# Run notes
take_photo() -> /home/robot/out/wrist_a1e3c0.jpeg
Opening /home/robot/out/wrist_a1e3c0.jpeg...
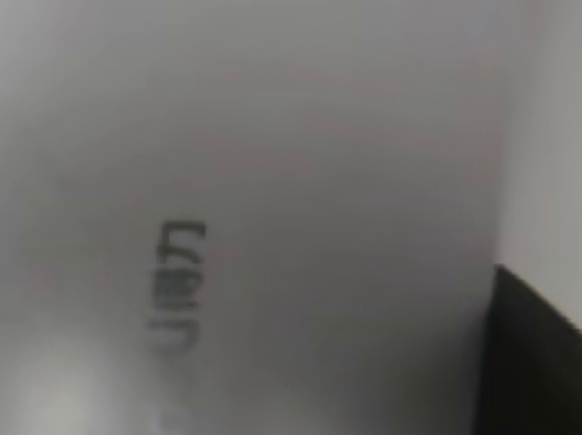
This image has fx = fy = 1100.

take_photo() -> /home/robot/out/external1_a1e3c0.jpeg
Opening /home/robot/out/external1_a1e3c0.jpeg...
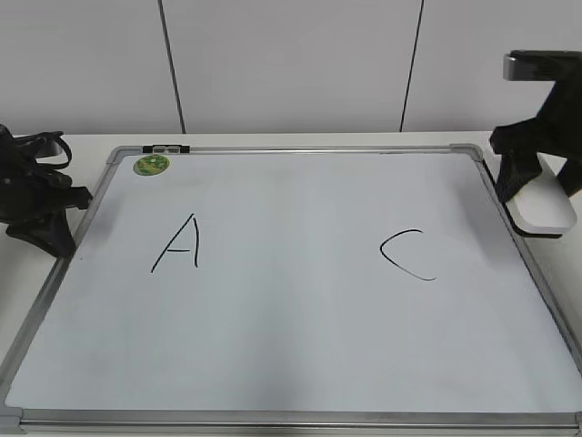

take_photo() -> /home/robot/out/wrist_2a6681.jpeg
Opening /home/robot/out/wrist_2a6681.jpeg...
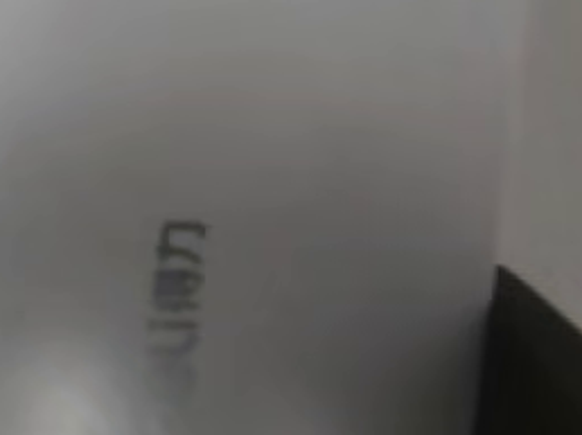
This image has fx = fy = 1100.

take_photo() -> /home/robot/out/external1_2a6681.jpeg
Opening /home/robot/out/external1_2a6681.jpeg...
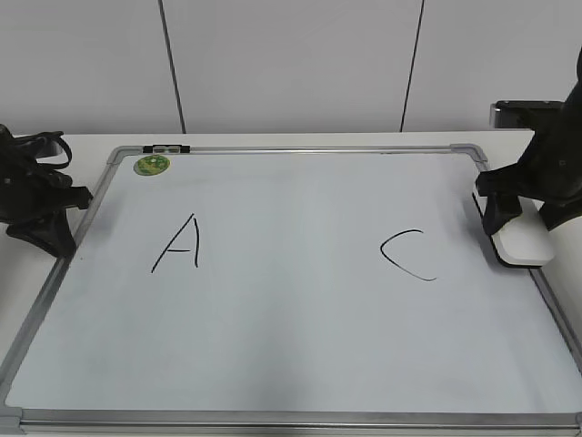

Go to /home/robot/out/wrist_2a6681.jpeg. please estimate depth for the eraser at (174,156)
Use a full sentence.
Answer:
The scene depth at the eraser at (174,156) is 0.10 m.
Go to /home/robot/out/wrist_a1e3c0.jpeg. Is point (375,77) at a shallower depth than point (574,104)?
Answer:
yes
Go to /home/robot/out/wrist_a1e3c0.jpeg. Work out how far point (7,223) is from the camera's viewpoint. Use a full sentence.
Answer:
The distance between the camera and point (7,223) comes out to 0.11 m.
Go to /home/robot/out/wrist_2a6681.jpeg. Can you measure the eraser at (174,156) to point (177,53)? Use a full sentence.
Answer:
The real-world distance between the eraser at (174,156) and point (177,53) is approximately 0.01 m.
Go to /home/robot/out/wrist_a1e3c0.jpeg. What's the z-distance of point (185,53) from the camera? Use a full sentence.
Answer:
Relative to the camera, point (185,53) sits at a depth of 0.11 m.
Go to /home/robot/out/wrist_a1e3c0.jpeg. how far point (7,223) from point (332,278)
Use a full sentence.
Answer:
The straight-line distance between point (7,223) and point (332,278) is 0.03 m.
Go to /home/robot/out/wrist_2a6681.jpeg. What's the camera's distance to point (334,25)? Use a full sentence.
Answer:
Seen from the camera, point (334,25) lies at a depth of 0.10 m.
